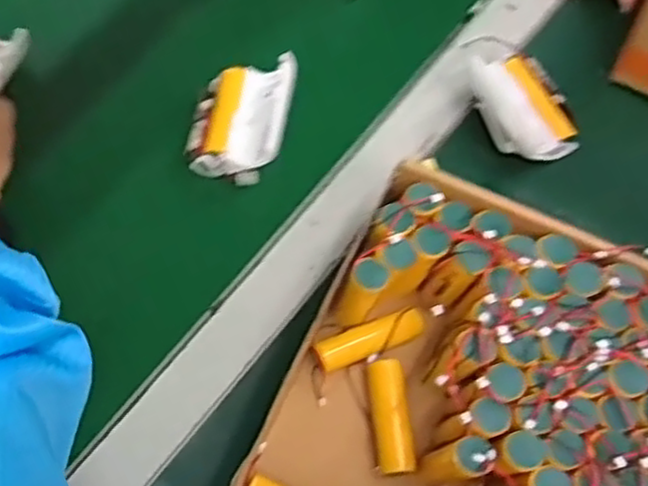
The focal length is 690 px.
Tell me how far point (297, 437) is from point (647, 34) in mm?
381

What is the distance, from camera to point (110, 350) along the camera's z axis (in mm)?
601

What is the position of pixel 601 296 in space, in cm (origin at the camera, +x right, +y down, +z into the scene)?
(15.5, 3.5, 44.2)

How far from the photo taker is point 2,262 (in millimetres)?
306

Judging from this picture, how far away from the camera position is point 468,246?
0.430 meters

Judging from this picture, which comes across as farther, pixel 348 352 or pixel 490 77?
pixel 490 77

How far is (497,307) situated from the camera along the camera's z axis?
421 millimetres

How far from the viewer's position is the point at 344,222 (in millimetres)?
509

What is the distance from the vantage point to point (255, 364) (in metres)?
0.467

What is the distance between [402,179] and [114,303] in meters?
0.297

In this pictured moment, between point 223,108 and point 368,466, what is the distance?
27.1 centimetres

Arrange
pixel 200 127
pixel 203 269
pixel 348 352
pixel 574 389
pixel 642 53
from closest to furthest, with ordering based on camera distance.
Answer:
pixel 574 389 < pixel 348 352 < pixel 200 127 < pixel 642 53 < pixel 203 269

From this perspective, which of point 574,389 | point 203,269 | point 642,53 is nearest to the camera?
point 574,389

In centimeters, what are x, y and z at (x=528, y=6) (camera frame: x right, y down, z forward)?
(14.8, -17.6, 61.1)

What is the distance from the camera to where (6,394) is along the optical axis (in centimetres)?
28.1

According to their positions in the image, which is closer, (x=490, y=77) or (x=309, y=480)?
(x=309, y=480)

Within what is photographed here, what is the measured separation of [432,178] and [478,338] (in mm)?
104

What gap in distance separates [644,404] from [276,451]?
0.675 ft

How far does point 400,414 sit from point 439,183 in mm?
144

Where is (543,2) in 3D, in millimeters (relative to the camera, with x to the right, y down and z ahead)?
(160, -180, 618)

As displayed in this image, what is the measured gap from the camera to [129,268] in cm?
62.5

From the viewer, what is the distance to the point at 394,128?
54.7 centimetres

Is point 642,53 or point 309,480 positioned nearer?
point 309,480
